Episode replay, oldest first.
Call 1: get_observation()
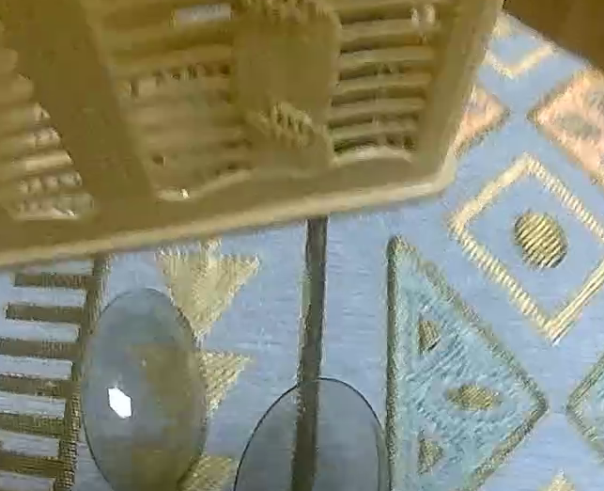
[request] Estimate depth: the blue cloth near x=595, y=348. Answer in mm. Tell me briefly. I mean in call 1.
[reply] Around 145 mm.
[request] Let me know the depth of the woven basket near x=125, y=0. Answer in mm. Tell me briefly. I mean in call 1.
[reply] About 95 mm.
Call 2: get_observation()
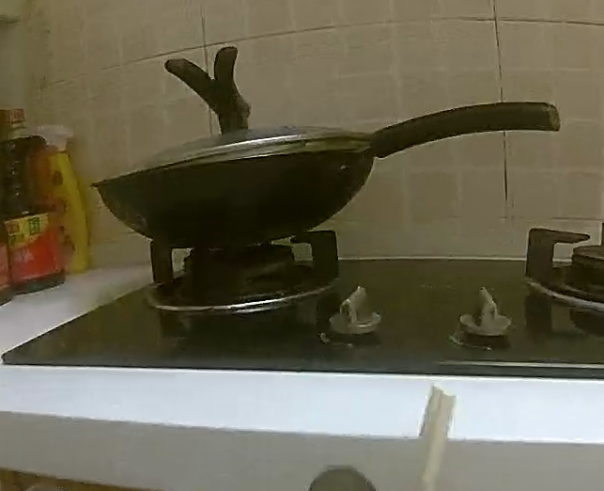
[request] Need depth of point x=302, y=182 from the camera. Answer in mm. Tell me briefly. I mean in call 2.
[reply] Looks like 534 mm.
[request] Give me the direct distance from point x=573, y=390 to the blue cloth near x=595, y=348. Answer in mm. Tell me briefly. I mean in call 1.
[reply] About 15 mm apart.
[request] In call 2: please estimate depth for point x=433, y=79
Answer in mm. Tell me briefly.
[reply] Approximately 820 mm.
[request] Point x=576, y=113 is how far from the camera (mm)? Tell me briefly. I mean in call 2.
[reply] Somewhere near 772 mm.
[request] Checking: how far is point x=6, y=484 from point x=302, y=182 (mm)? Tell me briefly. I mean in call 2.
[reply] Estimated: 368 mm.
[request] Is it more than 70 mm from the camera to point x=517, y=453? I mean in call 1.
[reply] Yep.
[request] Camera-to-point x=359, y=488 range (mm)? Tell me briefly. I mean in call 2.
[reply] Looks like 154 mm.
